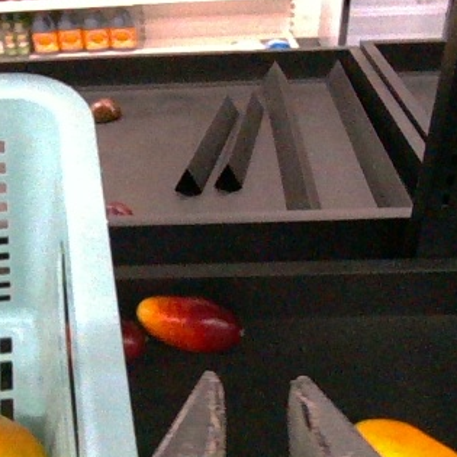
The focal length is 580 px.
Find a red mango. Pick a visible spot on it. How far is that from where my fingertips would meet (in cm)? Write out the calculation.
Where the fingertips would meet: at (250, 396), depth: about 10.0 cm
Red mango: at (192, 321), depth: about 66.4 cm
Forward = object depth - fingertip depth = 66.4 - 10.0 = 56.4 cm
Right of the fingertips: about -2.3 cm
Down from the fingertips: about 4.0 cm
Distance = sqrt(forward^2 + right^2 + down^2) = sqrt(56.4^2 + (-2.3)^2 + 4.0^2) = 56.6 cm
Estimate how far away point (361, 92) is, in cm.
120.2
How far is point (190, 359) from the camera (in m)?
0.678
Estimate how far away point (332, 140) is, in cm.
112.8
